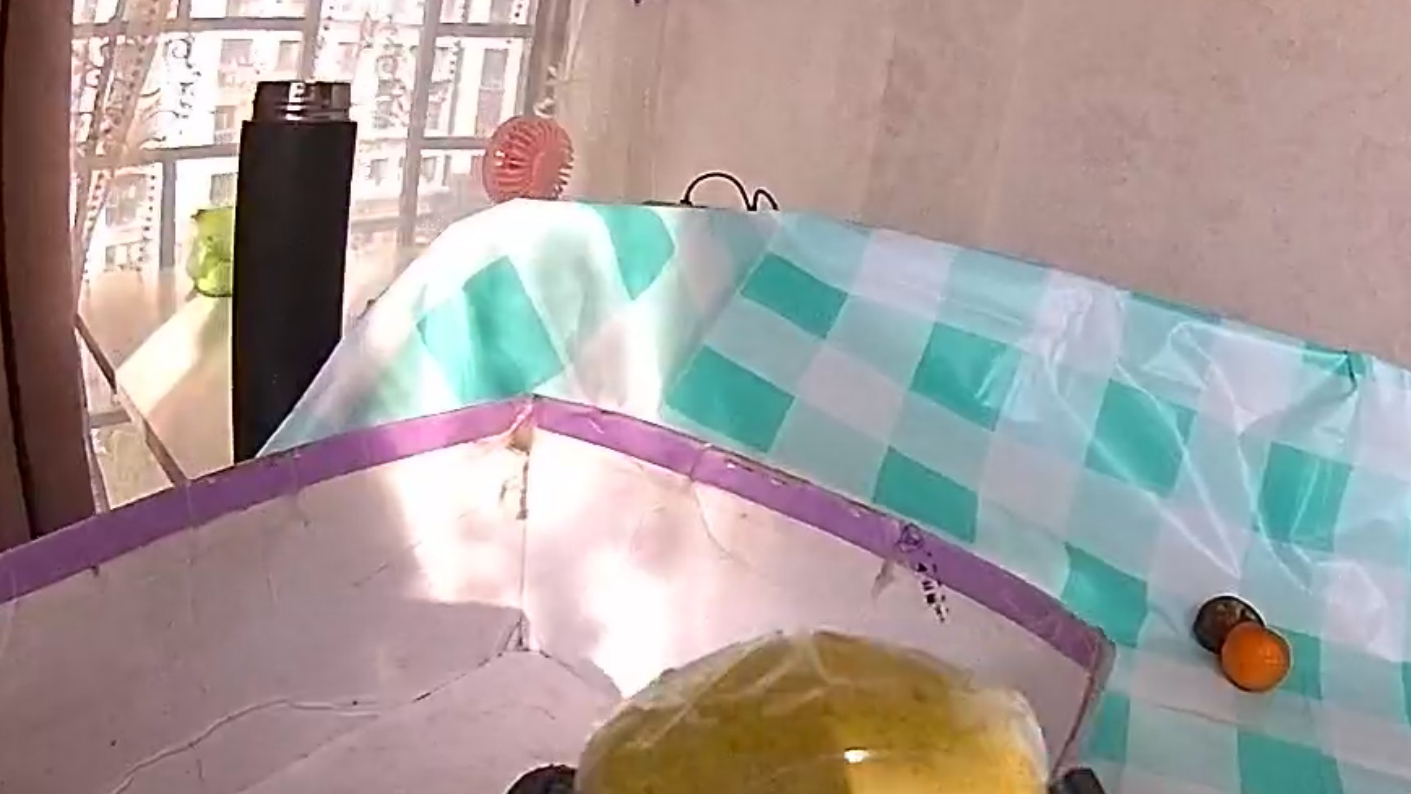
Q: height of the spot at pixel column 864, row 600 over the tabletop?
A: 0.087m
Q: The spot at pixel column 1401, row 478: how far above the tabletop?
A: 0.103m
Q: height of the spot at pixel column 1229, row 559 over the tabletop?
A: 0.030m
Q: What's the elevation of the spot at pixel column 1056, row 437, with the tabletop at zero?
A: 0.069m
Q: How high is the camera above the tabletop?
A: 0.251m
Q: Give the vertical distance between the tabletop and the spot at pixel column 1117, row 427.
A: 0.083m
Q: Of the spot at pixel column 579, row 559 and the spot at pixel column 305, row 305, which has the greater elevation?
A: the spot at pixel column 305, row 305
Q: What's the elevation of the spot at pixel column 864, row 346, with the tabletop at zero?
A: 0.096m
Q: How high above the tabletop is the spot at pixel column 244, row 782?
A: 0.000m
